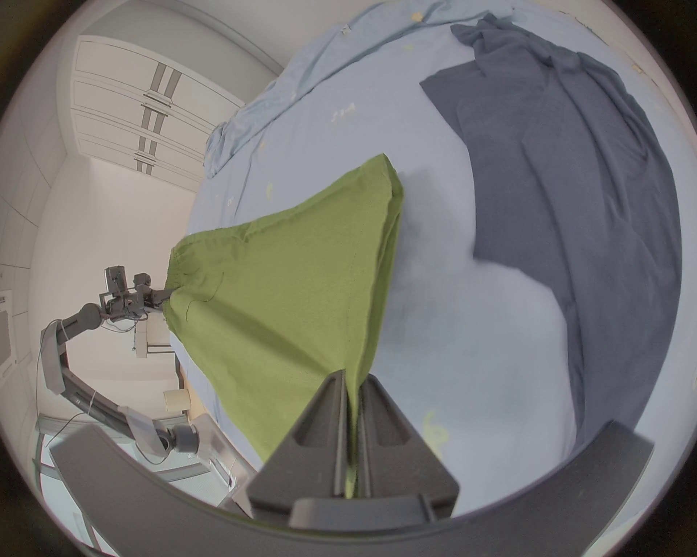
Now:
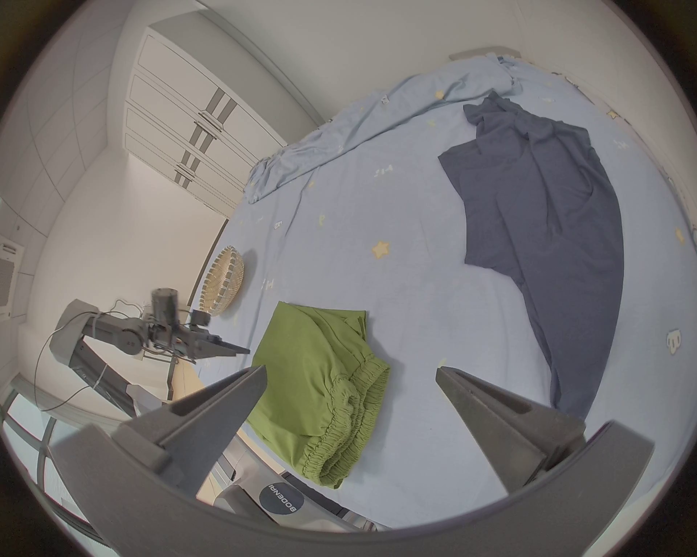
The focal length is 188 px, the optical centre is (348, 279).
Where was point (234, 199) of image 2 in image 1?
[201, 175]
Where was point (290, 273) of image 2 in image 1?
hidden
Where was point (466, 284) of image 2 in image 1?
[475, 297]
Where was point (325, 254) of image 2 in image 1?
hidden
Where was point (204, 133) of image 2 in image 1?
[154, 113]
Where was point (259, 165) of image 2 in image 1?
[214, 133]
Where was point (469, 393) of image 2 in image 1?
on the gripper
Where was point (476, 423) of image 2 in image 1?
on the gripper
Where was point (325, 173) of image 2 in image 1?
[277, 128]
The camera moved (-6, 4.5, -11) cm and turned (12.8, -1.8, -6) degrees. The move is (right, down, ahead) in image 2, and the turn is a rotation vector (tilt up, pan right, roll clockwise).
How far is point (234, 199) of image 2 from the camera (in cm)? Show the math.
In image 1: (201, 175)
Lens distortion: too large to triangulate
Estimated depth: about 183.6 cm
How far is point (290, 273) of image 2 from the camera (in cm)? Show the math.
In image 1: hidden, so can't triangulate
Estimated depth: about 46.5 cm
